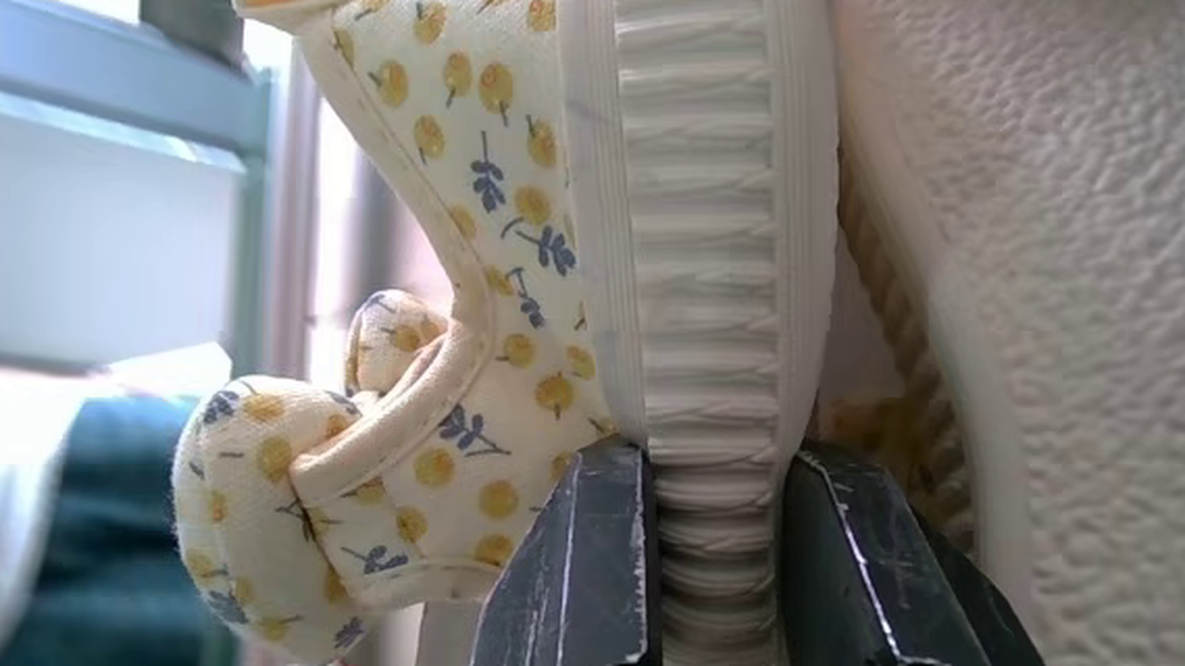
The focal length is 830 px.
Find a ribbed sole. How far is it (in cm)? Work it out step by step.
Location: (696, 65)
Edges: (601, 361), (822, 347)
Size in the image = √((822 - 601)² + (361 - 347)²) = 221 px
Actual size ≈ 2.2 cm
Depth = focal length × actual size / size in the image = 830 × 2.2 / 221 = 8.3 cm
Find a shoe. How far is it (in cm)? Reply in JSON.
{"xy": [1011, 182], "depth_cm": 8.9}
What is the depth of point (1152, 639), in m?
0.074
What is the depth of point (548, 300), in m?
0.108
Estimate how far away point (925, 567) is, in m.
0.069
